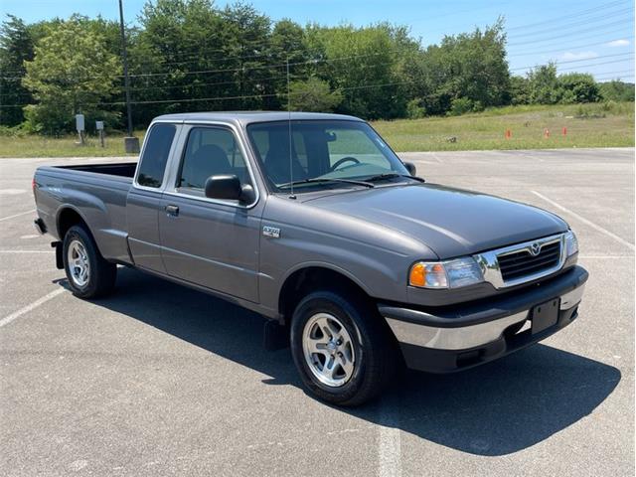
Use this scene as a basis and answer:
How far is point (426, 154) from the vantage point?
30.0 m

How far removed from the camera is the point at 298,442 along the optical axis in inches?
135

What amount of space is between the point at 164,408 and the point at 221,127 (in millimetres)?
2184

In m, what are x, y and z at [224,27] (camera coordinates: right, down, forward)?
(-12.10, -27.20, 76.81)

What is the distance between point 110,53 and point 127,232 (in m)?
65.9

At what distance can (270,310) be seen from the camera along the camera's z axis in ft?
13.9

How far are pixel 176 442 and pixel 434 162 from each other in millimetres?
22445

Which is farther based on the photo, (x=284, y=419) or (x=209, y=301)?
(x=209, y=301)

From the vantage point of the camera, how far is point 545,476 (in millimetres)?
3061

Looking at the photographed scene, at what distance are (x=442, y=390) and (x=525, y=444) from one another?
814mm

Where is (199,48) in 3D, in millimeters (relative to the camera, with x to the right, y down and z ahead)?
(-15246, -24432, 76562)

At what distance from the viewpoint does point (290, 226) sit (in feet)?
13.0

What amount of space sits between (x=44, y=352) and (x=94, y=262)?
136cm

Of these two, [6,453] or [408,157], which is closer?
[6,453]

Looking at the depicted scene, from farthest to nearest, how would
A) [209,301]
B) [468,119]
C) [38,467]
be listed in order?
[468,119] > [209,301] > [38,467]

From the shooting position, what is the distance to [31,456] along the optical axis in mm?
3322

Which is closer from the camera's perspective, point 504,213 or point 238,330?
point 504,213

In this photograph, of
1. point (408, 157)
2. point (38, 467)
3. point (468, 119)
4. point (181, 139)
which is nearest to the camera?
point (38, 467)

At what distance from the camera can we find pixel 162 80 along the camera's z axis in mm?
75062

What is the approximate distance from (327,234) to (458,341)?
1030 millimetres

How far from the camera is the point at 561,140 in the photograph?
40375 mm

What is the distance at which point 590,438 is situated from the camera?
3439 millimetres

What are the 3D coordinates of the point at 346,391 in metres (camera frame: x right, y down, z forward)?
(0.18, 0.96, 3.74)
